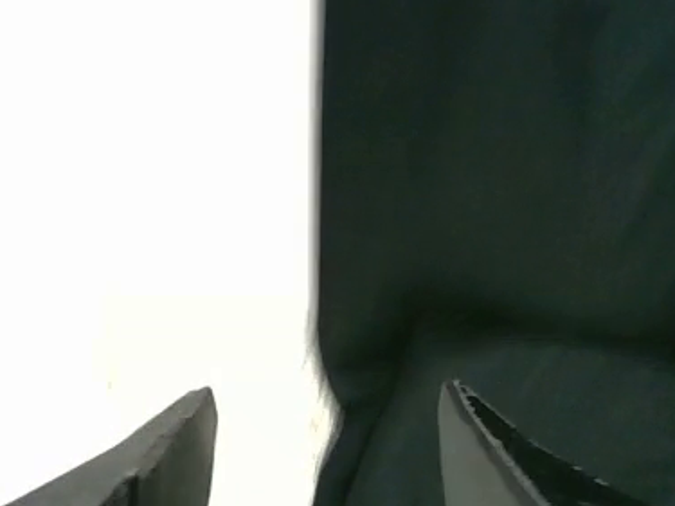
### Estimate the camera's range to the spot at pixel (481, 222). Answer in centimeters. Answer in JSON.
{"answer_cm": 21.3}

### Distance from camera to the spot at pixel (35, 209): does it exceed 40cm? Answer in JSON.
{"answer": false}

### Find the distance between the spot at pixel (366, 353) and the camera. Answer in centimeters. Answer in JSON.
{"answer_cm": 21.5}

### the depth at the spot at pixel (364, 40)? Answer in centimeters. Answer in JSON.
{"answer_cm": 18.7}

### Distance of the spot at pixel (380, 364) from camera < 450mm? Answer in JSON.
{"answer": true}

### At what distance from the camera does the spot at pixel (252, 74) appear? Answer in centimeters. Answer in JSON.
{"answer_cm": 18.0}

